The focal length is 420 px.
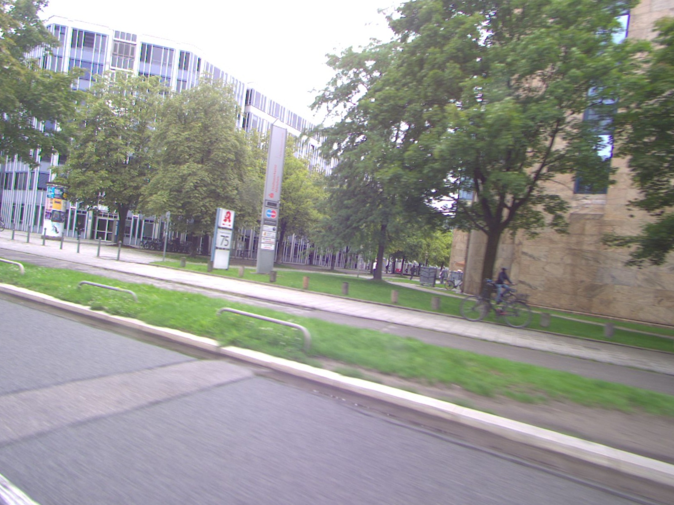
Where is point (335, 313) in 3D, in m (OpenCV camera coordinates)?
(-0.07, 1.50, 10.66)

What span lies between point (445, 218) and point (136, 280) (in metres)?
11.0

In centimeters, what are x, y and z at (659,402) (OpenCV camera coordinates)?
(434, 195, 582)

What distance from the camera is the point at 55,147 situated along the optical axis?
1426cm

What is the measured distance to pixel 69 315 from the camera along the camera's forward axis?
7.44 metres

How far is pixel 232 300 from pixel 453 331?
17.1 feet

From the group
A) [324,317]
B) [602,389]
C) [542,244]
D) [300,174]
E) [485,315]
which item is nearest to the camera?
[602,389]

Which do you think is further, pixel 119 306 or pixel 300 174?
pixel 300 174

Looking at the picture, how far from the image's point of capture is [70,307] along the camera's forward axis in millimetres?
7503

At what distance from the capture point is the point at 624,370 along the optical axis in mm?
7915

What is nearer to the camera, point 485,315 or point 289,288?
point 485,315

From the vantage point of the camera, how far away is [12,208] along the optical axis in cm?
4686

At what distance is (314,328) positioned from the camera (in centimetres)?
770

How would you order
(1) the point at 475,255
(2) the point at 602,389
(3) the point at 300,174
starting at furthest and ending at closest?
(3) the point at 300,174
(1) the point at 475,255
(2) the point at 602,389

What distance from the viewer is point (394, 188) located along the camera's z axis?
13.5 meters

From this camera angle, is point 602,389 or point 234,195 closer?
point 602,389

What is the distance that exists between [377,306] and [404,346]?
5.87m

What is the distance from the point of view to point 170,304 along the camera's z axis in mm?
7999

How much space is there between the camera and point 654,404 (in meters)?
5.79

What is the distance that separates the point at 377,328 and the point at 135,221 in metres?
44.6

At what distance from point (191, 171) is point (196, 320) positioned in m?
21.3

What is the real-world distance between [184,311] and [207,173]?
21.0 m

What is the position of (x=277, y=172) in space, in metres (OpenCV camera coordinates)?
(-3.06, -3.92, 21.26)
